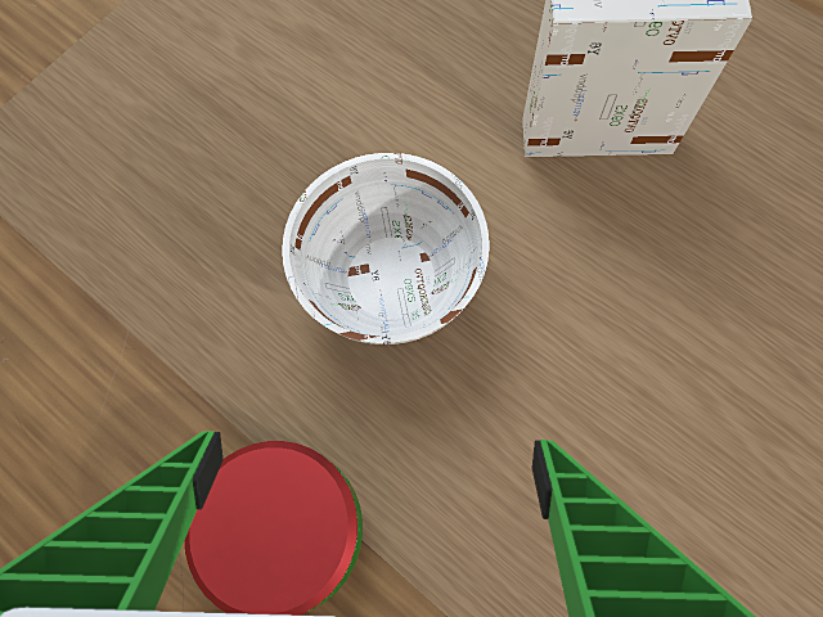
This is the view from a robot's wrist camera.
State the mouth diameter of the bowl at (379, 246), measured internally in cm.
10.0
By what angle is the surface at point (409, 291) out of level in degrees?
0
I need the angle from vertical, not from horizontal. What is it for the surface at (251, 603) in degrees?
90
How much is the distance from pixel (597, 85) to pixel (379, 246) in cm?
14.8
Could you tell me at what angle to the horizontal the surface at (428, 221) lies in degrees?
56
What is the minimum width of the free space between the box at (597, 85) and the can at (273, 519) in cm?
21.8
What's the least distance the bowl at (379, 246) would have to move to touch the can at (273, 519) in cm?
5.9
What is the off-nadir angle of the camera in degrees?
19
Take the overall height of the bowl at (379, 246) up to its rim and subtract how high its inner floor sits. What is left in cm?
4.7
